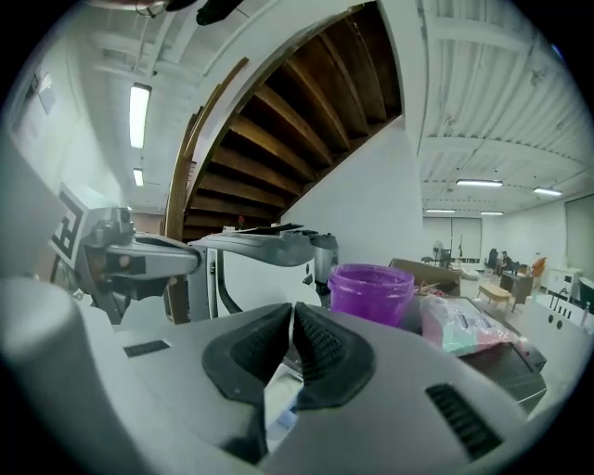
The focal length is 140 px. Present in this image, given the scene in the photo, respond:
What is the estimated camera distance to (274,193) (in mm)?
1756

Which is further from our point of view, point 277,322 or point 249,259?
point 249,259

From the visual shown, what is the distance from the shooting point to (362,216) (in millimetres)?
1499

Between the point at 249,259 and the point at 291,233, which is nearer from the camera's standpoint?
the point at 249,259

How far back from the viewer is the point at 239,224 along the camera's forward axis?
152.8 cm

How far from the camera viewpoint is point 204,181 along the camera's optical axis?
1031 mm

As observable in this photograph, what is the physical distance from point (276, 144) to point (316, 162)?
1.965 feet

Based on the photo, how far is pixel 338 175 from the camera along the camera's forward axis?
5.218 ft

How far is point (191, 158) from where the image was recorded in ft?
3.588

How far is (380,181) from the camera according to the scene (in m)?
1.371

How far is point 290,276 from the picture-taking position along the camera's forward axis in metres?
0.540

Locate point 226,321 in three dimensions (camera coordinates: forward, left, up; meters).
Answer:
(0.066, 0.040, -0.049)

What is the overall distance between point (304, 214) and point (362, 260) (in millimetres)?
925

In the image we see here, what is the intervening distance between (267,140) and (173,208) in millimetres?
1035

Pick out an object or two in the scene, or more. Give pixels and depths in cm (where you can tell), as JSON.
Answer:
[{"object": "drawer", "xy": [277, 408]}, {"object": "tub", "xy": [371, 289], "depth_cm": 19.3}]

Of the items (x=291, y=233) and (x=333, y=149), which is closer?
(x=291, y=233)

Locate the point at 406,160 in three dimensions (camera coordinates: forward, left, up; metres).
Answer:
(1.218, -1.207, 0.840)

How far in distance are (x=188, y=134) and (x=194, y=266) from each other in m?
1.716
